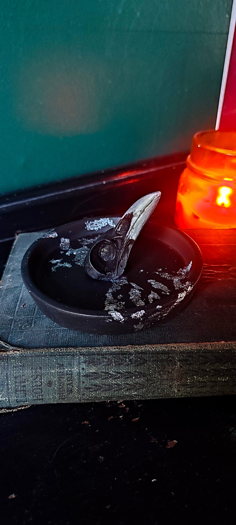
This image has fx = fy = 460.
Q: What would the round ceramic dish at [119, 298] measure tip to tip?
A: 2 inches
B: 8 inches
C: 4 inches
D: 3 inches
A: C
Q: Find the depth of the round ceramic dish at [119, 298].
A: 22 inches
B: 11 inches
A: B
